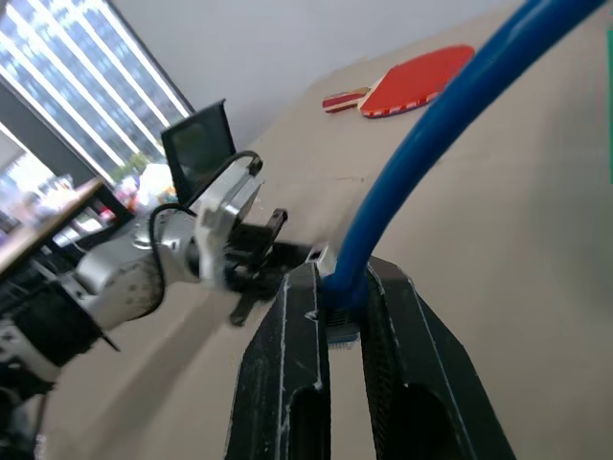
Input: How far is it from pixel <386, 197> over to pixel <476, 157>? (Unit: centimeters)
Output: 28.5 cm
Input: How far is it from pixel <380, 319> over to pixel <89, 294>? (Unit: centimeters)
Output: 28.5 cm
Input: How far is it from pixel <145, 289> over to pixel <546, 166>? (Unit: centimeters)
Output: 31.8 cm
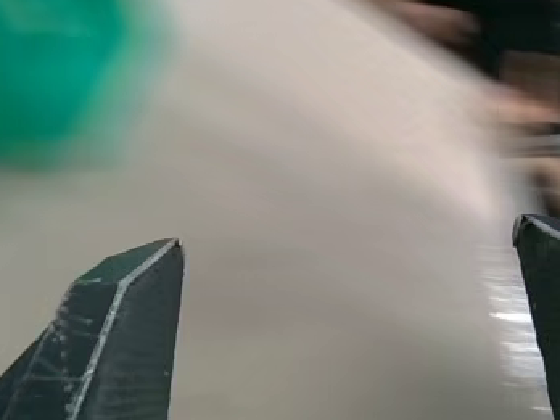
Input: How far is it from pixel <555, 351> over to pixel <63, 330>? (Unit: centimeters)
Output: 6.5 cm
Input: How far is it from pixel <168, 271> over to pixel <134, 296>? (Unit: centimeters)
Output: 1.8 cm
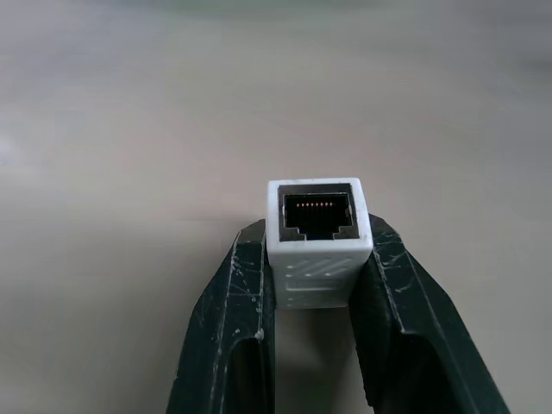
Input: How far is it from pixel <406, 286> over to pixel <294, 276>? (Unit: centimeters)
Output: 2.4 cm
Input: How far is it from pixel <341, 360> over to pixel <243, 277>? (Unit: centimeters)
Output: 3.8 cm
